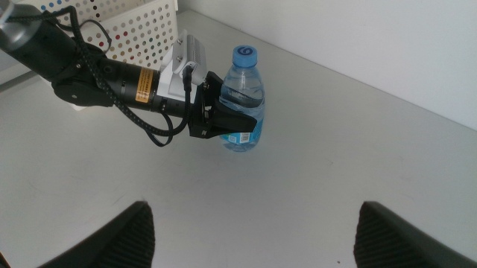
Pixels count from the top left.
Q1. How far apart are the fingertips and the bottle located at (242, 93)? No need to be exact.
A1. 13 inches

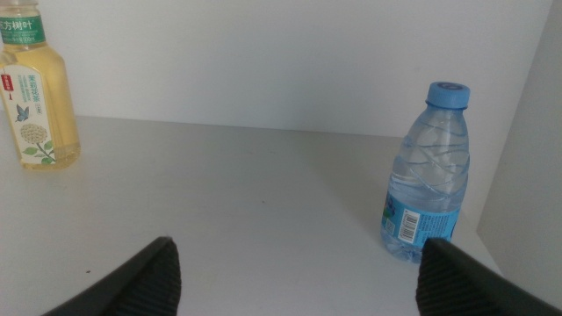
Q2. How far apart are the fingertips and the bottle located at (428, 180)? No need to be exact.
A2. 10 inches

